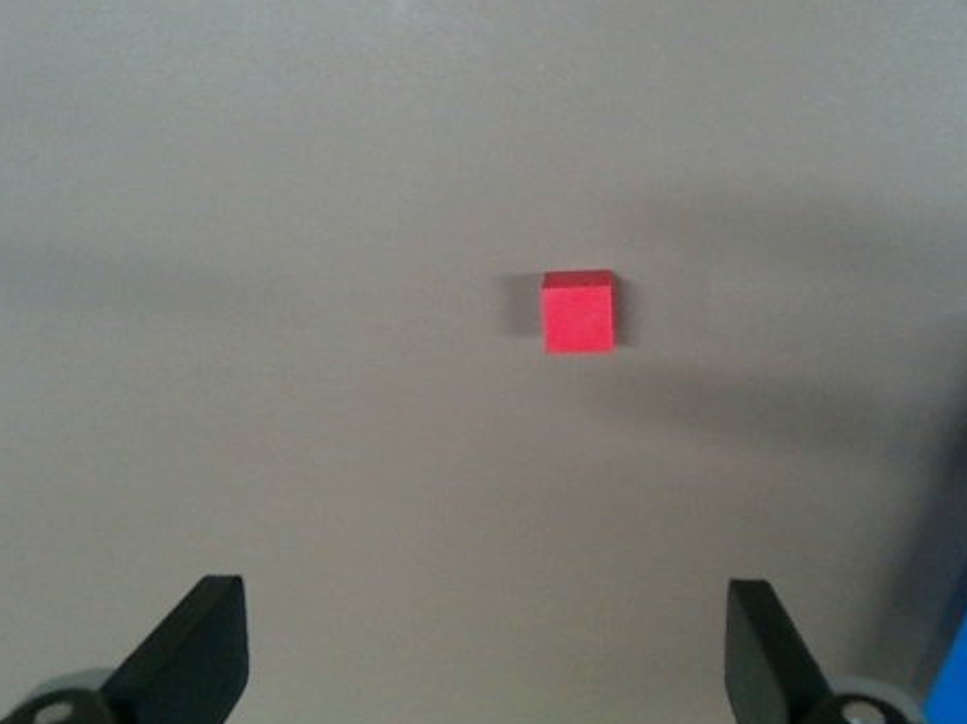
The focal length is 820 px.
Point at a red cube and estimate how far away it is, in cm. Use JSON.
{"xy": [578, 297], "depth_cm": 40.7}
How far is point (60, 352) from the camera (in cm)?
47.3
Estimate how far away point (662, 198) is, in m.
0.422
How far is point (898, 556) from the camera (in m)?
0.470
